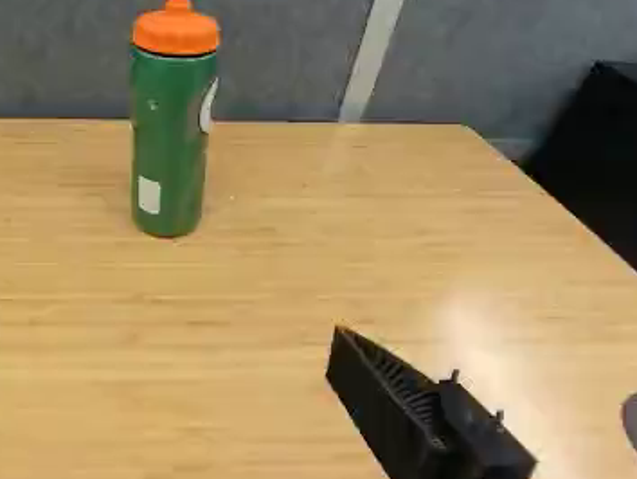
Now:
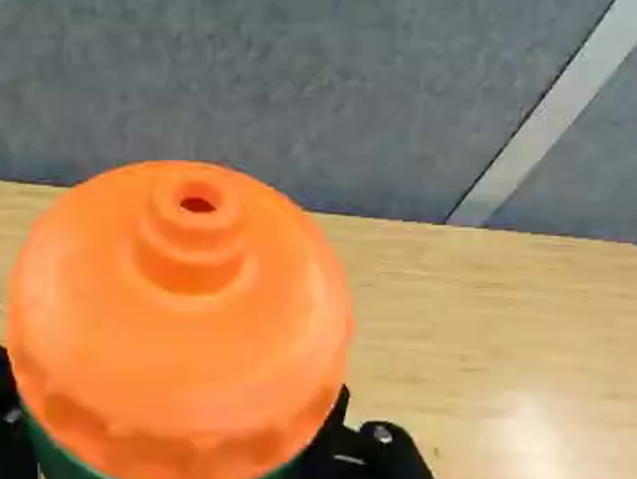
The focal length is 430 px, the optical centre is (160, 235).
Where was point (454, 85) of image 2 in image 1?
[311, 23]
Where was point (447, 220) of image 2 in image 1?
[335, 120]
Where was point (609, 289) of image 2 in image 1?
[437, 144]
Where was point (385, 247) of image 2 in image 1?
[290, 133]
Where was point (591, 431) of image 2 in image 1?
[414, 199]
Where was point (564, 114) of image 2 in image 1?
[383, 35]
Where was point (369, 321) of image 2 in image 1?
[278, 164]
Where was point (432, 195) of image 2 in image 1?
[320, 107]
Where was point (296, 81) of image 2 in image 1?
hidden
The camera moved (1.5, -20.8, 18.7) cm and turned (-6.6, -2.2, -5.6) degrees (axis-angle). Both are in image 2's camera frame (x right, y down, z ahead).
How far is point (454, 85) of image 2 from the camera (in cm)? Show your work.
Same point in image 1: (311, 23)
Lens distortion: small
Corrected for the turn = (311, 23) rotated by (6.6, 2.2, 5.6) degrees = (365, -28)
Shift in y = -28 - 85 = -113 px
Pixels from centre = -28 - 235 = -263 px
Depth = (focal length * move down - pixels from centre * move ahead) / shift = (430 * (-20.8) - (-263) * 18.7) / (-113) = (-8944 - (-4918.1)) / (-113) = -4025.9 / (-113) = 35.6 cm
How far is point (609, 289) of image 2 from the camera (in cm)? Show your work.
Same point in image 1: (437, 144)
Lens distortion: too large to triangulate
Estimated depth: about 39.0 cm
